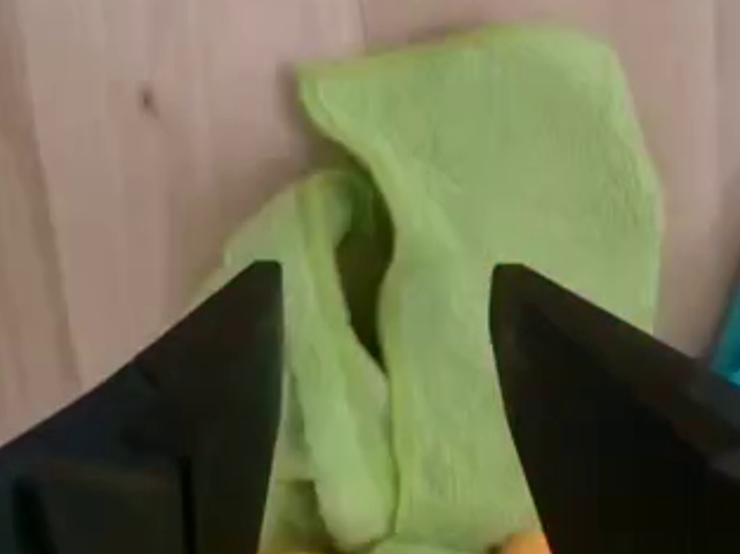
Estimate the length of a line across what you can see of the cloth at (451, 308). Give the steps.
Real span ≈ 14.6 cm
Opposite edges: (406, 50), (492, 544)
Span in pixels = sqrt((492 - 406)^2 + (544 - 50)^2) = 501 px
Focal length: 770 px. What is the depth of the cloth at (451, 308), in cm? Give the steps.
Distance = focal length * real span / span in pixels = 770 * 14.6 / 501 = 22.4 cm
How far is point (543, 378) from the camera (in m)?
0.087
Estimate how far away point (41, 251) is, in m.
0.201
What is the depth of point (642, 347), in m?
0.080
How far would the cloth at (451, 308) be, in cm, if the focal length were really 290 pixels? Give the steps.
Distance = focal length * real span / span in pixels = 290 * 14.6 / 501 = 8.5 cm
